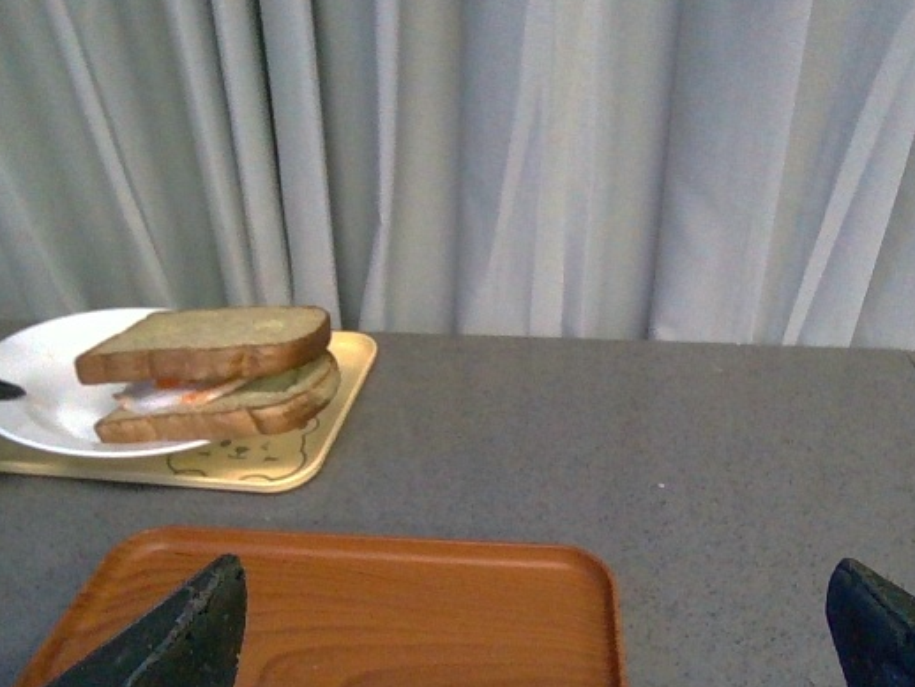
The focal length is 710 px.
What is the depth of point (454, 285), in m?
0.67
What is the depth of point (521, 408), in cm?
57.7
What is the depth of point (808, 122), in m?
0.53
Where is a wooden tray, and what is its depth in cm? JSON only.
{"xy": [430, 686], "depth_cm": 35.8}
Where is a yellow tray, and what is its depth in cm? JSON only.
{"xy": [269, 463], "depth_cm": 51.5}
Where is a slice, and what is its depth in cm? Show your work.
Location: (193, 345)
Edge pixels: (86, 349), (330, 339)
Size in the image = √((330 − 86)² + (349 − 339)²) = 244 px
Actual size ≈ 15.9 cm
Distance = focal length × actual size / size in the image = 710 × 15.9 / 244 = 46.3 cm
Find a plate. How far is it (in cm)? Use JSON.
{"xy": [52, 419], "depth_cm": 50.0}
